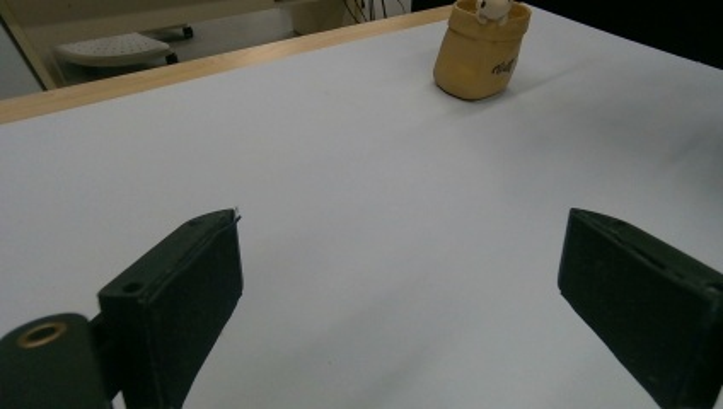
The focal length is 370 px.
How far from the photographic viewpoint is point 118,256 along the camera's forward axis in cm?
22.0

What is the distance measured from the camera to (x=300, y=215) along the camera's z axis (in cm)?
25.1

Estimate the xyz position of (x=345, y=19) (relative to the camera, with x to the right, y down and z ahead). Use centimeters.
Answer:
(-7.3, -81.9, 163.0)

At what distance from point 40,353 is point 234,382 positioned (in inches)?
5.29

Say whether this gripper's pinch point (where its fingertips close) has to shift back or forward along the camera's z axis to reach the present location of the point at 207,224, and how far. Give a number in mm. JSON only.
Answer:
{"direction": "back", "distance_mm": 30}

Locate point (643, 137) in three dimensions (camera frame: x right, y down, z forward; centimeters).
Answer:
(26.0, -6.2, 33.8)

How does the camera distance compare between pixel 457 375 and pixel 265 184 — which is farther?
pixel 265 184

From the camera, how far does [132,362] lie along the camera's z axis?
0.200ft

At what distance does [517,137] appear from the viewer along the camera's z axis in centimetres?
33.0

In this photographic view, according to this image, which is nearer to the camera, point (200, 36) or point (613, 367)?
point (613, 367)

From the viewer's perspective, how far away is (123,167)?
278mm

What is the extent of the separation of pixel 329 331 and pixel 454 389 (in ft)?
0.218

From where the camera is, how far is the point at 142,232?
0.769ft

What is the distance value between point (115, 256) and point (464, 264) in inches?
8.30

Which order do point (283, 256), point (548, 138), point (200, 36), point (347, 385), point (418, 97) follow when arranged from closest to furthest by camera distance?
point (347, 385) < point (283, 256) < point (548, 138) < point (418, 97) < point (200, 36)

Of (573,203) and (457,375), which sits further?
(573,203)

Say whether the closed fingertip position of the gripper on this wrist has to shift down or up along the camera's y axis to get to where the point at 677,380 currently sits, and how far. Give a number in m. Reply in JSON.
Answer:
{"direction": "down", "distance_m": 0.023}

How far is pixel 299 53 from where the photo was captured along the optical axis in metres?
0.437

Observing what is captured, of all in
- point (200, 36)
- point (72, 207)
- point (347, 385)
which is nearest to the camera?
point (347, 385)

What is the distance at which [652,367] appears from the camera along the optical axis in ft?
0.227

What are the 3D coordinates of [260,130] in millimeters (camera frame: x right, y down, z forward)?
(-88, -65, 321)

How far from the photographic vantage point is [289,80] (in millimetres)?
388

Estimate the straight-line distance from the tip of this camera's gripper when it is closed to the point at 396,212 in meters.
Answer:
0.144

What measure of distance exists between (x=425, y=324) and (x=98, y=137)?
0.982ft

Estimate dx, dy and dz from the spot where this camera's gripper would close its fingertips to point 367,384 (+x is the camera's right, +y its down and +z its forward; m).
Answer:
(-0.007, 0.077, 0.061)

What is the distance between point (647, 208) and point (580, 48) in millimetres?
315

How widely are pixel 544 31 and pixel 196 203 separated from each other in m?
0.529
